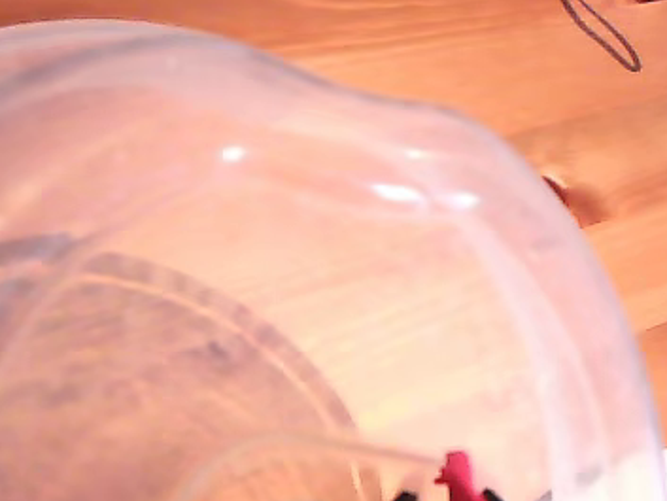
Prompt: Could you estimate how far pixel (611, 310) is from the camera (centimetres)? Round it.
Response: 32 cm

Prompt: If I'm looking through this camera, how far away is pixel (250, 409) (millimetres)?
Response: 266 mm

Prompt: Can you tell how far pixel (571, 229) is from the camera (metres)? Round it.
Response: 0.33 m

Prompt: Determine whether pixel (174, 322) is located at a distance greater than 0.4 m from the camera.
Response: no

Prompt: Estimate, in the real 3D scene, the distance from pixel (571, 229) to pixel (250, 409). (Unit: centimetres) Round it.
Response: 15 cm

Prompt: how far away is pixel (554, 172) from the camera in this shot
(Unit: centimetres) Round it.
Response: 34 cm

